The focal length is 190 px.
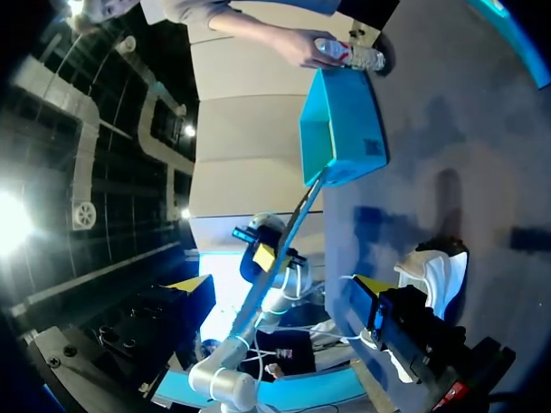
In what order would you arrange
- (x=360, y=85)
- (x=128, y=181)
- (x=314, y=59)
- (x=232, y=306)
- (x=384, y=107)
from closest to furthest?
1. (x=314, y=59)
2. (x=384, y=107)
3. (x=360, y=85)
4. (x=232, y=306)
5. (x=128, y=181)

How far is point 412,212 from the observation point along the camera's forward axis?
0.319 metres

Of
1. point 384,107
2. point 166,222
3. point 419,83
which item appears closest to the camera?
point 419,83

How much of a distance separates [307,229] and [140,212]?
167.68 inches

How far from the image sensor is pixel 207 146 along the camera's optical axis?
206.9 cm

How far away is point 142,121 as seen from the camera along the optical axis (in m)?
3.547

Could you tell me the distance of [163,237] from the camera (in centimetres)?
489.7

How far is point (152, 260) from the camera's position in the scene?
435.1cm

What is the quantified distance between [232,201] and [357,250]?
153.2 centimetres

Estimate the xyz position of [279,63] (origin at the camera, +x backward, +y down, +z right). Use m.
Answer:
(-1.658, -1.566, 0.021)

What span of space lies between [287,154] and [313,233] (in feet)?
3.061

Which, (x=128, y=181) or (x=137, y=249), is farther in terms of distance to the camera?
(x=137, y=249)

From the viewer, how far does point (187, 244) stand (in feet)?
19.004

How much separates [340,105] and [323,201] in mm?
607

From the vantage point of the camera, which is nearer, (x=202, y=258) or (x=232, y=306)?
(x=232, y=306)

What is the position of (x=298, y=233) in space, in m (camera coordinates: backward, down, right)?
(-2.014, 0.290, 0.241)

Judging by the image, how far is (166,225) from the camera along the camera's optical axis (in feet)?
16.631

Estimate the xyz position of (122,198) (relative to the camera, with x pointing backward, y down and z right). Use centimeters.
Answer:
(-332.5, -19.7, -351.1)

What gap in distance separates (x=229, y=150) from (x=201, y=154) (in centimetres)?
34.4

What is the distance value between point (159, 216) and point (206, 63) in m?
4.484

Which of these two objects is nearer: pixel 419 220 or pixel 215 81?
pixel 419 220

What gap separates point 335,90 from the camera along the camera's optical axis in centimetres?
39.9

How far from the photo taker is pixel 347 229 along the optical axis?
66.3 cm
